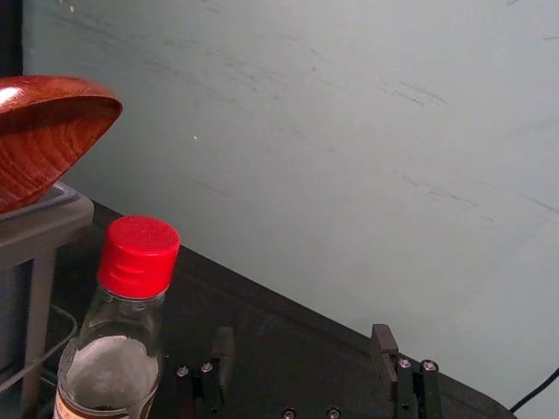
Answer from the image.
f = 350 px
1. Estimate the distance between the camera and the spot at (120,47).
Approximately 68.9 centimetres
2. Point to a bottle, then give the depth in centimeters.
(118,323), 15.3 centimetres
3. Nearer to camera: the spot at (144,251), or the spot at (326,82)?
The spot at (144,251)
